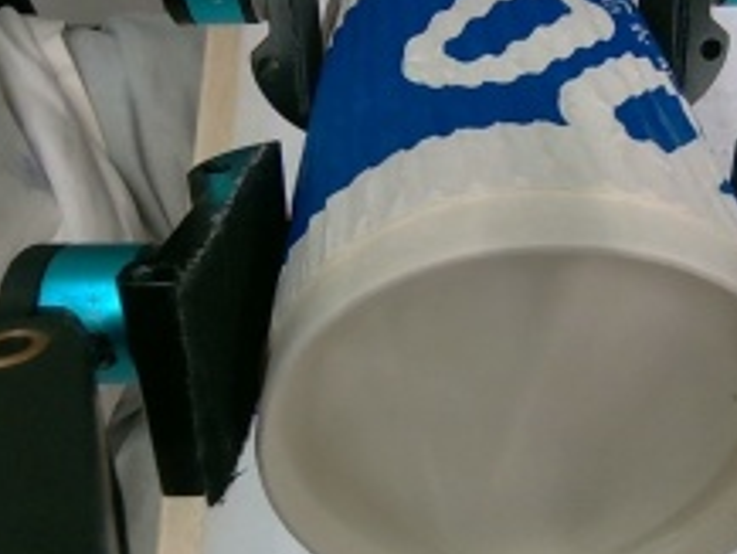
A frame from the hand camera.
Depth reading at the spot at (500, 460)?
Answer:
8.2 cm
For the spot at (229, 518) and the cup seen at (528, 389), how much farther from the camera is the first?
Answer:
14.1 cm
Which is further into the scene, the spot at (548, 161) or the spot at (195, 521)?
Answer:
The spot at (195, 521)
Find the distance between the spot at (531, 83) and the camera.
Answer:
7.6 cm
